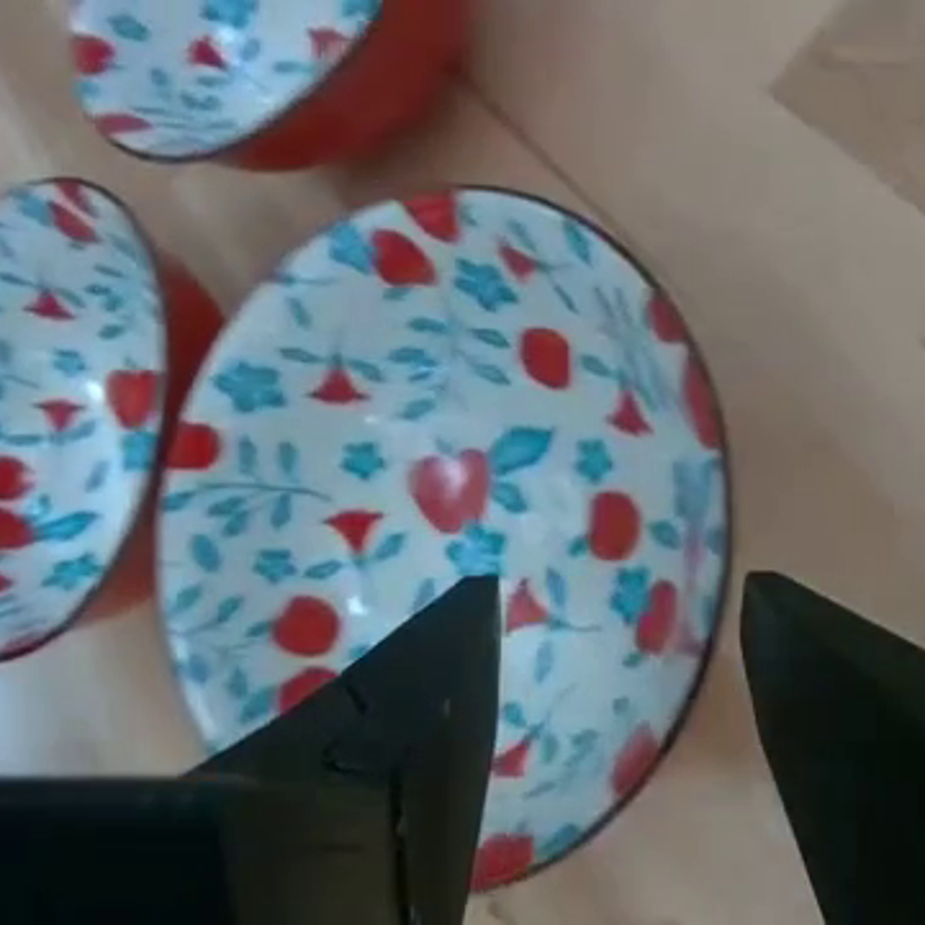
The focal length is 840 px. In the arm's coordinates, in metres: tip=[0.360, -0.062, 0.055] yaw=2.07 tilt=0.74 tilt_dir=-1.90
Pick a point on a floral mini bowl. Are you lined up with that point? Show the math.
Floral mini bowl: pixel (24, 420)
Where the gripper would land if lowered vertically: (673, 615)
Gap right in the image ≈ -0.214 m
Gap up in the image ≈ 0.059 m
Image right, in the arm's axes = (cos(yaw), sin(yaw)) = (cos(2.07), sin(2.07)) = (-0.479, 0.878)
Image up, in the arm's axes = (-sin(yaw), cos(yaw)) = (-0.878, -0.479)
Move = gap right × image right + gap up × image up = -0.214 × (-0.479, 0.878) + 0.059 × (-0.878, -0.479) = (0.051, -0.216) m
Goal = tip + move = (0.360, -0.062) + (0.051, -0.216) = (0.411, -0.278) m
Distance to move = √(0.051² + (-0.216)²) = 0.222 m
Lined up (within 0.02 m)? 0.222 ≥ 0.02, so no
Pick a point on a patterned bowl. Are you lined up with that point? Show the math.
Patterned bowl: pixel (453, 409)
Where the gripper would land if lowered vertically: (673, 615)
Gap right in the image ≈ -0.062 m
Gap up in the image ≈ 0.044 m
Image right, in the arm's axes = (cos(yaw), sin(yaw)) = (cos(2.07), sin(2.07)) = (-0.479, 0.878)
Image up, in the arm's axes = (-sin(yaw), cos(yaw)) = (-0.878, -0.479)
Move = gap right × image right + gap up × image up = -0.062 × (-0.479, 0.878) + 0.044 × (-0.878, -0.479) = (-0.009, -0.076) m
Goal = tip + move = (0.360, -0.062) + (-0.009, -0.076) = (0.351, -0.138) m
Distance to move = √((-0.009)² + (-0.076)²) = 0.077 m
Lined up (within 0.02 m)? 0.077 ≥ 0.02, so no
